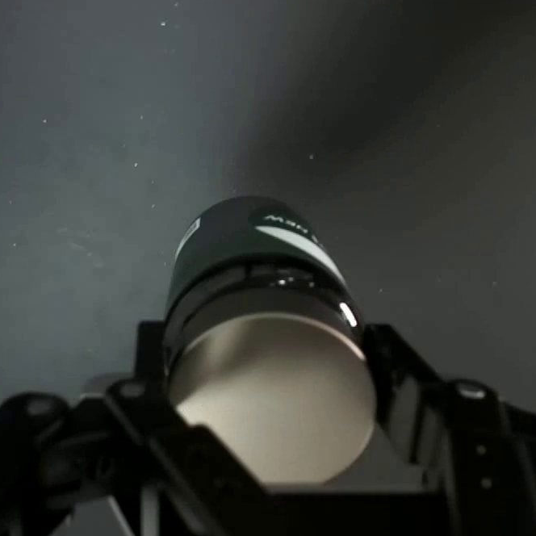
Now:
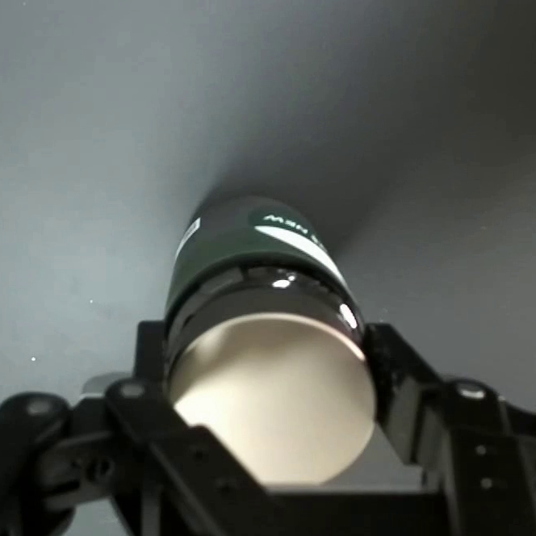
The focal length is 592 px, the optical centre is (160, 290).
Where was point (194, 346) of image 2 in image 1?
moved
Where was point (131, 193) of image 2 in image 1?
out of view
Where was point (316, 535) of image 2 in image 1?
on the gripper
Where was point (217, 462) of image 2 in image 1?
on the gripper
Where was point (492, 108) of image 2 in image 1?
out of view
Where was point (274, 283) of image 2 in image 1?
moved
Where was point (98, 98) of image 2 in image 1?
out of view
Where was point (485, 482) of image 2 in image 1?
on the gripper
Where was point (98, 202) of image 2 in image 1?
out of view
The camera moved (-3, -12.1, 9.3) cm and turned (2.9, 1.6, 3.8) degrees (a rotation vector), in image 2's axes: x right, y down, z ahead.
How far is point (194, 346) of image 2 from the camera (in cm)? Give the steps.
Same point in image 1: it moved, so can't triangulate
Estimated depth ~ 15.0 cm
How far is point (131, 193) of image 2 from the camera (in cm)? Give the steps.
Same point in image 1: out of view, so can't triangulate
Estimated depth ~ 27.0 cm
